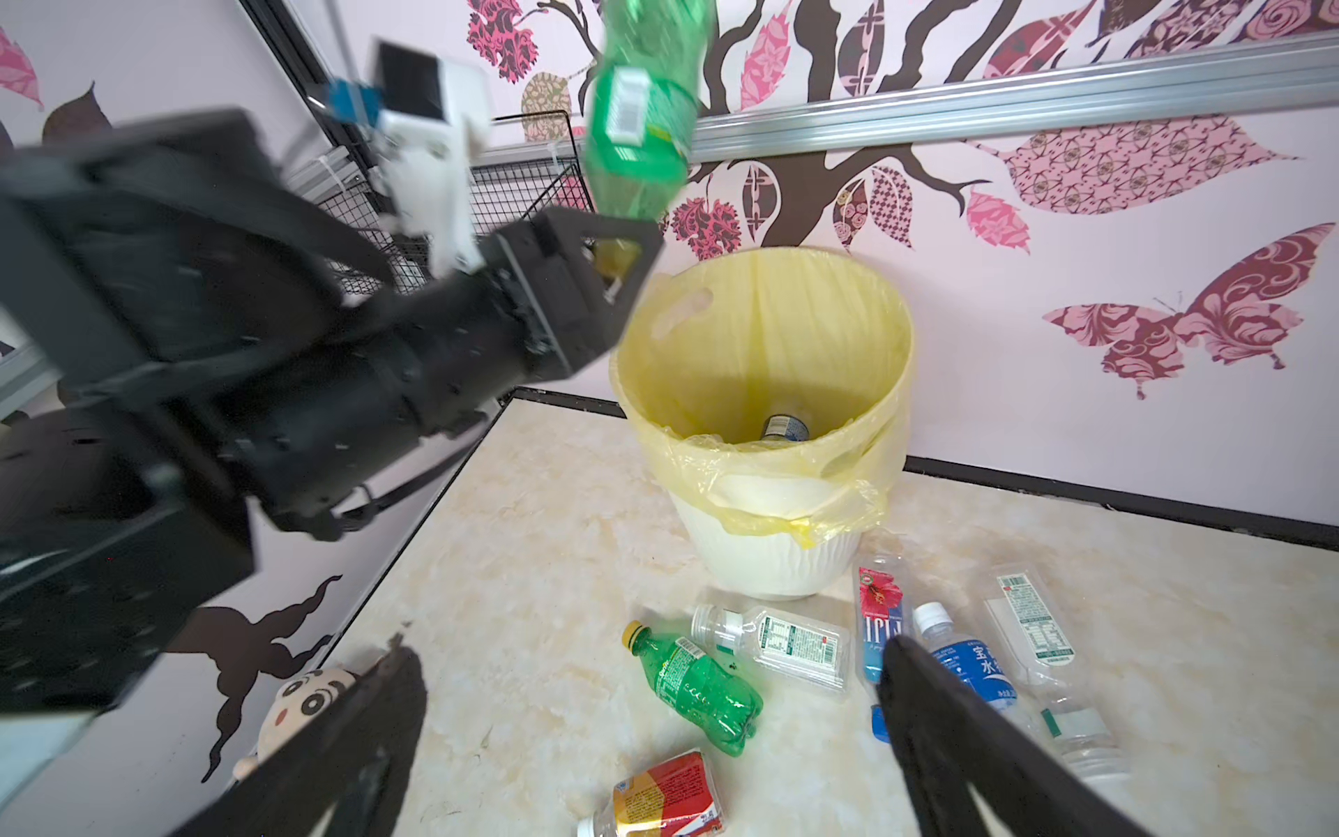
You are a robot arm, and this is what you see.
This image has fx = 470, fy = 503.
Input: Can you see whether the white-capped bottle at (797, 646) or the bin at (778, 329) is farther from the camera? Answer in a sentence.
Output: Between the white-capped bottle at (797, 646) and the bin at (778, 329), the object deeper in the scene is the bin.
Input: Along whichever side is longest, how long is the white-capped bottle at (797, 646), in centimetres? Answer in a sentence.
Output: The true length of the white-capped bottle at (797, 646), not its pixel size, is 15.9 centimetres.
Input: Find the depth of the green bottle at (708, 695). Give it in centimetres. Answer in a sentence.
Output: The camera is separated from the green bottle at (708, 695) by 46.1 centimetres.
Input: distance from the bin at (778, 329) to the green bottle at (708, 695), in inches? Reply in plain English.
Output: Straight-line distance, the bin at (778, 329) to the green bottle at (708, 695): 14.8 inches.
